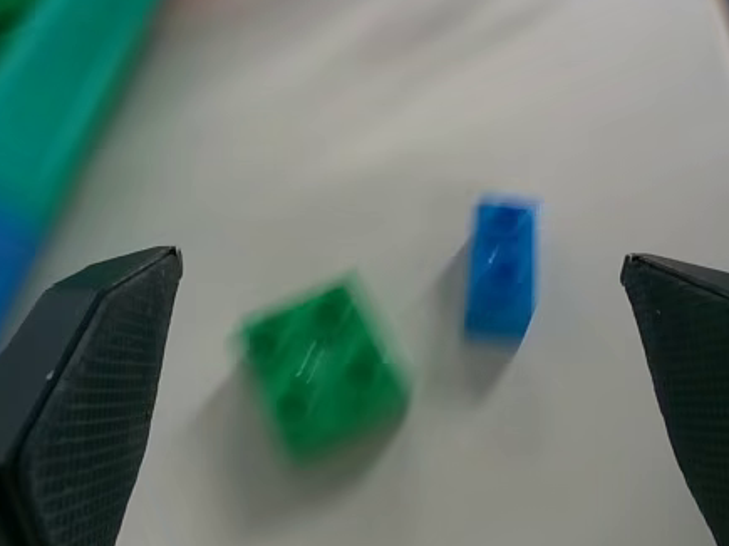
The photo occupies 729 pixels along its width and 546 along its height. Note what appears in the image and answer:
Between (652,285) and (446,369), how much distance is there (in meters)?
0.08

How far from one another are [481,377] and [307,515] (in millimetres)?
53

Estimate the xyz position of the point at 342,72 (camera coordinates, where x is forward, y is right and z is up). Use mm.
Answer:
(225, -8, 70)

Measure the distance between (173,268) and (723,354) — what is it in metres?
0.07

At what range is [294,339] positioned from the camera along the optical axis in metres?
0.16

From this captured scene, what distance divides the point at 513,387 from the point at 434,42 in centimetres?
12.8

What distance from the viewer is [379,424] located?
16.4 cm

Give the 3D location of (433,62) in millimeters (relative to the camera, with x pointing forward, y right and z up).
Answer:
(224, 24, 73)

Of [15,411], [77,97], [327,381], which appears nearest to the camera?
[15,411]

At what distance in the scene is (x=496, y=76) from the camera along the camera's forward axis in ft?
0.71

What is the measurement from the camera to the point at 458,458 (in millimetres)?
158

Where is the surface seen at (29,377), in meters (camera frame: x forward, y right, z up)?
(0.064, -0.032, -0.010)

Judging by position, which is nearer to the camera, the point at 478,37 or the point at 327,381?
the point at 327,381

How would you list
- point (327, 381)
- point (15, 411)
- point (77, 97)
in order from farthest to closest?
point (77, 97) > point (327, 381) > point (15, 411)

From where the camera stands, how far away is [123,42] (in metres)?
0.21

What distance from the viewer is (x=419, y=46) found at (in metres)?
0.23

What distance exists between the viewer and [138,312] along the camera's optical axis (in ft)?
0.28

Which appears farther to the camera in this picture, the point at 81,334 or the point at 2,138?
the point at 2,138

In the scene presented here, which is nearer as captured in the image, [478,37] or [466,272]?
[466,272]

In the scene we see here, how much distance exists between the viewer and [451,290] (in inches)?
6.96

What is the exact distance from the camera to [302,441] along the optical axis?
14.8cm

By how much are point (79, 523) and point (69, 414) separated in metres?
0.01

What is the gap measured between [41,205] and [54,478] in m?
0.13
